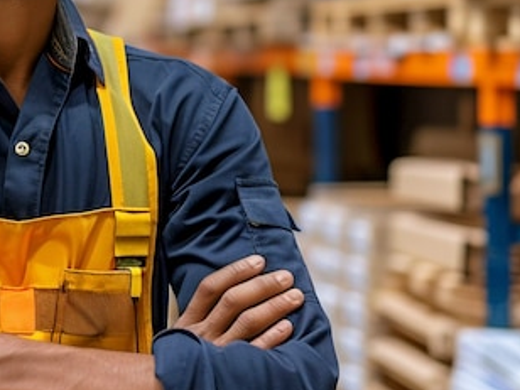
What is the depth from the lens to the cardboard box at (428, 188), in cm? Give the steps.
Edges: (388, 181), (478, 188)
Actual size parallel to the image plane ≈ 28.7 cm
Size in pixels = sqrt((478 - 388)^2 + (188 - 181)^2) = 90 px
Focal length ≈ 1320 px
Depth = focal length * actual size / size in pixels = 1320 * 28.7 / 90 = 420.9 cm
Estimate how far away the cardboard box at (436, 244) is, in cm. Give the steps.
Edges: (388, 231), (483, 253)
Actual size parallel to the image plane ≈ 30.2 cm
Size in pixels = sqrt((483 - 388)^2 + (253 - 231)^2) = 98 px
Depth = focal length * actual size / size in pixels = 1320 * 30.2 / 98 = 406.8 cm
